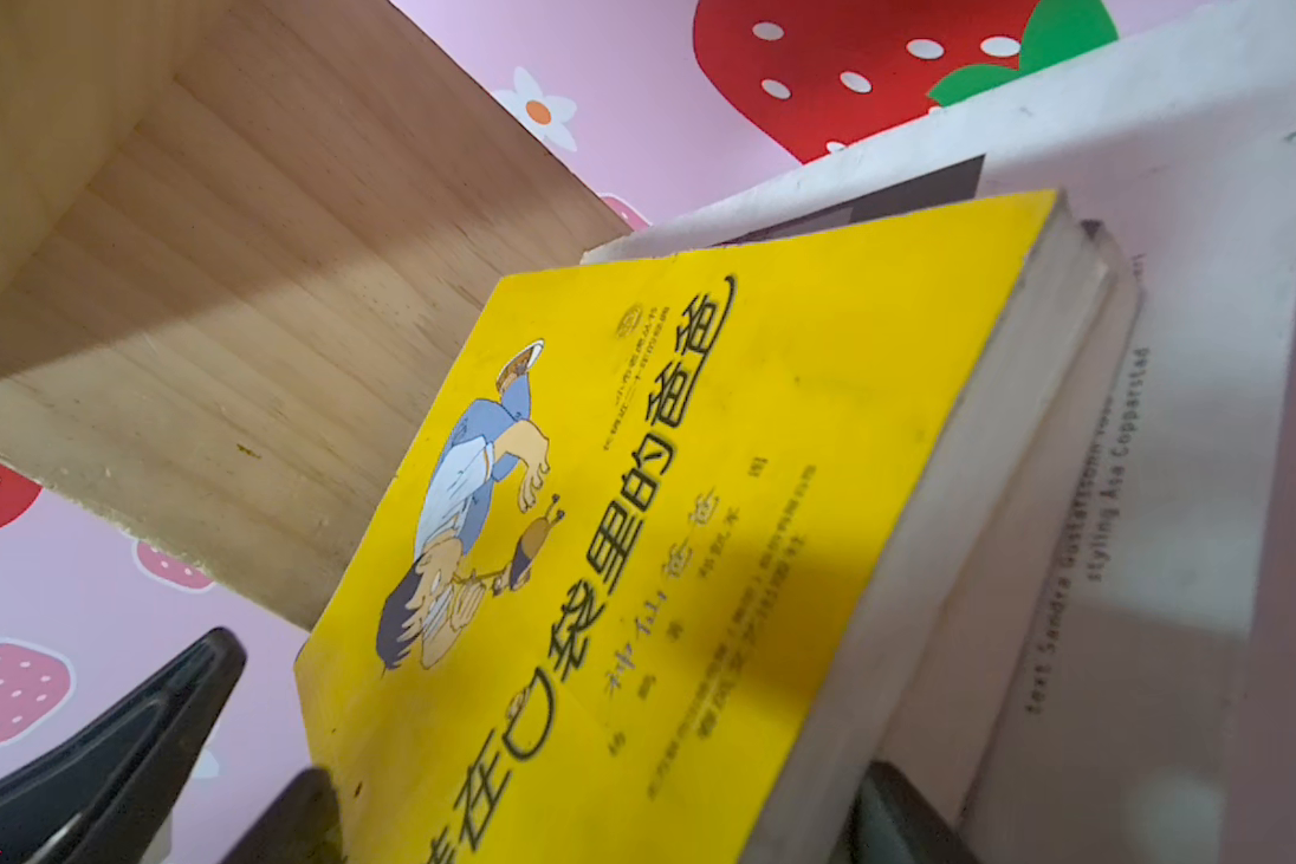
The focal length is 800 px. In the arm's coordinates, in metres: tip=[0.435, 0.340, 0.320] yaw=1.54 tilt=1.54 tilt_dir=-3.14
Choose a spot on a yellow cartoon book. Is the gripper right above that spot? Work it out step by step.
Yellow cartoon book: pixel (721, 445)
Going straight down, the gripper lands at: (643, 852)
Offset right in the image ≈ 0.028 m
Offset up in the image ≈ 0.048 m
Image right, in the arm's axes = (cos(yaw), sin(yaw)) = (cos(1.54), sin(1.54)) = (0.031, 1.000)
Image up, in the arm's axes = (-sin(yaw), cos(yaw)) = (-1.000, 0.031)
Move = offset right · image right + offset up · image up = 0.028 · (0.031, 1.000) + 0.048 · (-1.000, 0.031) = (-0.047, 0.029) m
Target = tip + move = (0.435, 0.340) + (-0.047, 0.029) = (0.388, 0.369) m
Distance to move = √((-0.047)² + 0.029²) = 0.055 m
Lined up (within 0.02 m)? 0.055 ≥ 0.02, so no
